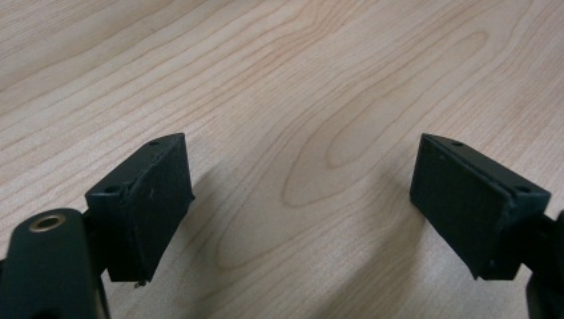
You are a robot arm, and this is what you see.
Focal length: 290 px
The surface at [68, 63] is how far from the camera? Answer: approximately 5.0 in
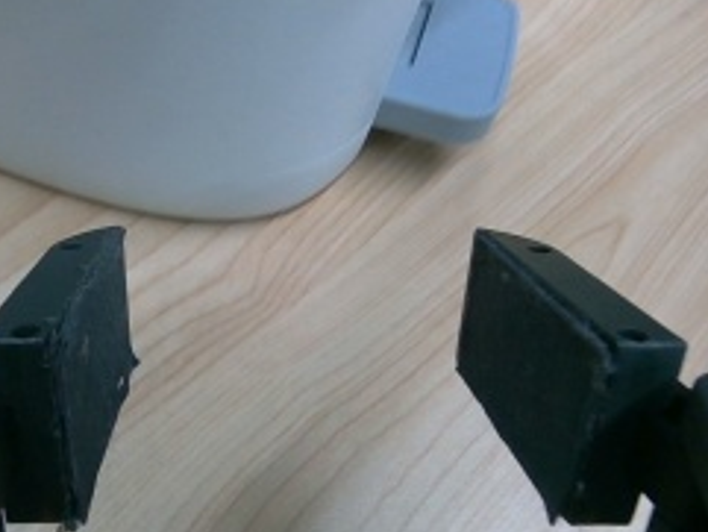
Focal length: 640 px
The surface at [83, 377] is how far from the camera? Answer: approximately 3.1 in
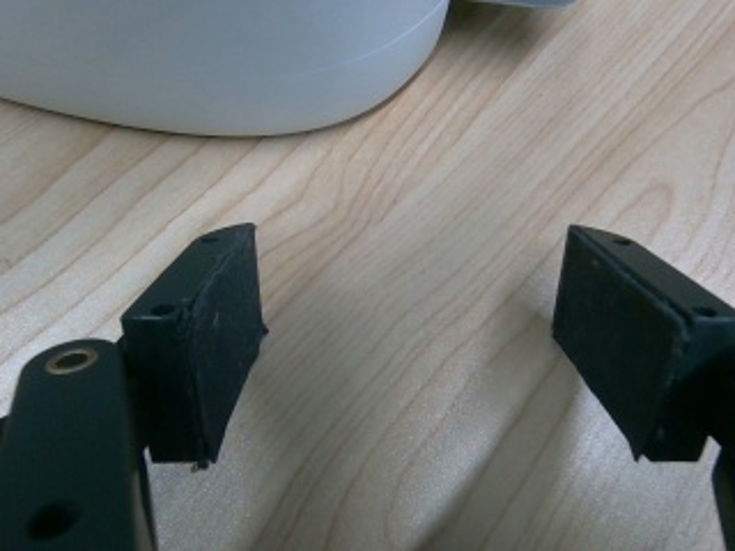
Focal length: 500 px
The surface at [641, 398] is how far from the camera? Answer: approximately 2.6 in
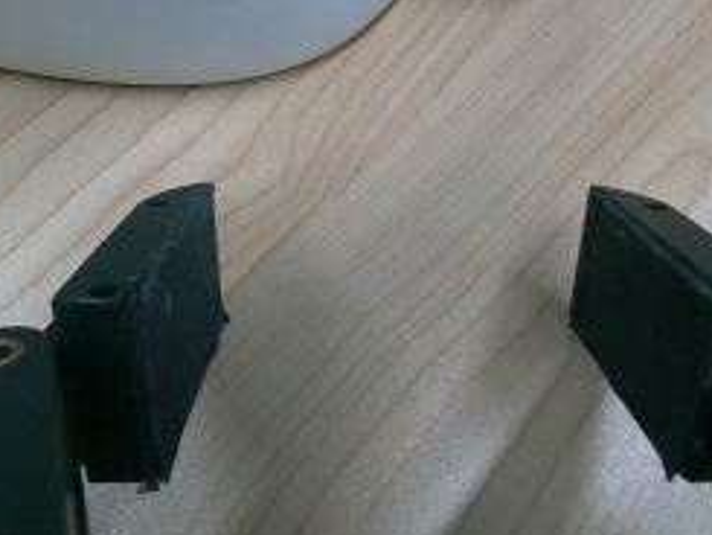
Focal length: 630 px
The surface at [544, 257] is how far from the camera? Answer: approximately 4.4 in
